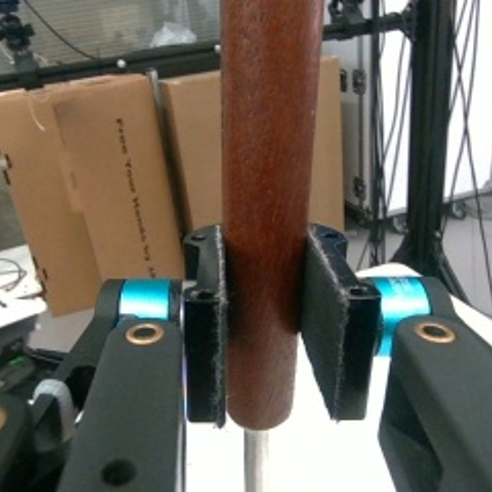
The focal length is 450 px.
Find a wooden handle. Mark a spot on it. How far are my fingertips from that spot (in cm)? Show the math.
Where the fingertips would meet: at (250, 271), depth ≈ 11.2 cm
Wooden handle: at (271, 29), depth ≈ 7.8 cm
Ahead = object depth - fingertip depth = 7.8 - 11.2 = -3.4 cm
Right of the fingertips ≈ 0.1 cm
Down from the fingertips ≈ -4.4 cm
Distance = √(ahead² + right² + down²) = √((-3.4)² + 0.1² + (-4.4)²) = 5.6 cm
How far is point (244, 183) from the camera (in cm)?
8.9
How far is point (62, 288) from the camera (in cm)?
194.6
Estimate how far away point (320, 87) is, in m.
1.90
